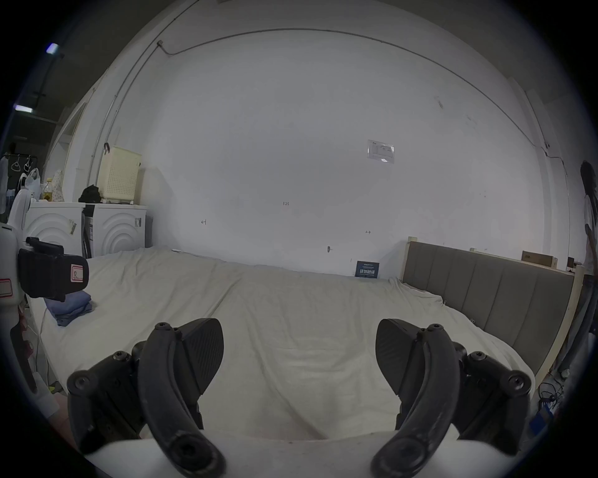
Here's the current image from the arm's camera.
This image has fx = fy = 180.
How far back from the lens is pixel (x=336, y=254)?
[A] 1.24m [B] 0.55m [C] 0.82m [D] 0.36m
[A] 1.24m
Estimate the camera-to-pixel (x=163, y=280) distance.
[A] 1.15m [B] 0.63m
[B] 0.63m
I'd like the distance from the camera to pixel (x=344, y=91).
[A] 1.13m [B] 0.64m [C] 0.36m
[A] 1.13m
